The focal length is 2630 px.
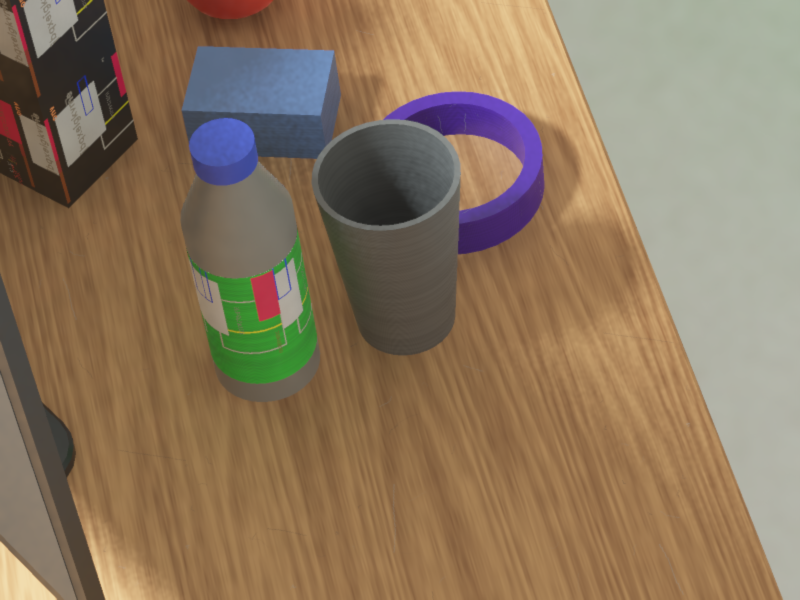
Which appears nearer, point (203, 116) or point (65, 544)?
point (65, 544)

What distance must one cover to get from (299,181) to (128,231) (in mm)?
94

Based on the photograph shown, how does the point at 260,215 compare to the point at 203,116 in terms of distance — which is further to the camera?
the point at 203,116

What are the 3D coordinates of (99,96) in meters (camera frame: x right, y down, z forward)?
(-0.158, -0.107, 1.381)

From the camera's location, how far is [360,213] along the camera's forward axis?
130.4cm

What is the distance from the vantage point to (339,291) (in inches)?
53.08

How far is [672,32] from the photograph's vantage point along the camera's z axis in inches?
95.54

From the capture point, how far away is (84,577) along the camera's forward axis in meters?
1.062

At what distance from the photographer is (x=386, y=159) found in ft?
4.224

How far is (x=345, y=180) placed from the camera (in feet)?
4.213

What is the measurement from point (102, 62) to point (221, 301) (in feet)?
0.613

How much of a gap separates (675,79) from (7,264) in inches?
44.12

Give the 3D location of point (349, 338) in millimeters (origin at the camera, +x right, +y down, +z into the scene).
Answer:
(-25, 19, 1328)

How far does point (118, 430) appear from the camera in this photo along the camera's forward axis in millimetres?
1304

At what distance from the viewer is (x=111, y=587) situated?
1.244 m

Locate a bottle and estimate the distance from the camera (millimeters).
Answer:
(247, 267), 1228 millimeters

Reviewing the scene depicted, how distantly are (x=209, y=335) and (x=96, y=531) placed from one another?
0.360 ft

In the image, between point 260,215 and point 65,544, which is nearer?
point 65,544
